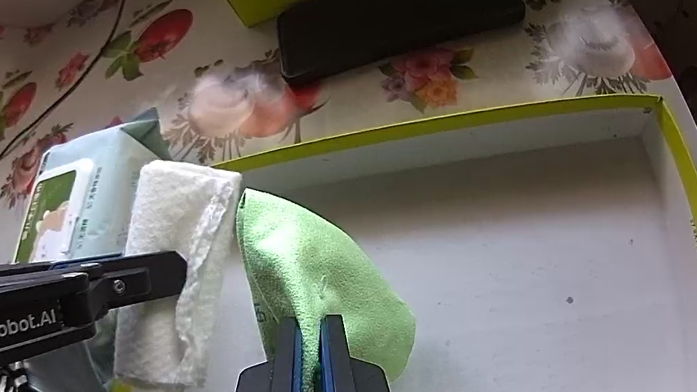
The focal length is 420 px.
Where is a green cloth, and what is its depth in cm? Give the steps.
Position in the image: (307, 272)
Edges: (260, 332), (361, 250)
Size in the image = sqrt((361 - 260)^2 + (332 - 250)^2) = 130 px
Actual size: about 4.3 cm
Distance from the camera = focal length * actual size / size in the image = 420 * 4.3 / 130 = 13.9 cm
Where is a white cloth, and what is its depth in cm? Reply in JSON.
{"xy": [185, 206], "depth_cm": 18.0}
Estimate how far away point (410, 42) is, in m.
0.235
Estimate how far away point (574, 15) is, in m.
0.207
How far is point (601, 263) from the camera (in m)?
0.155
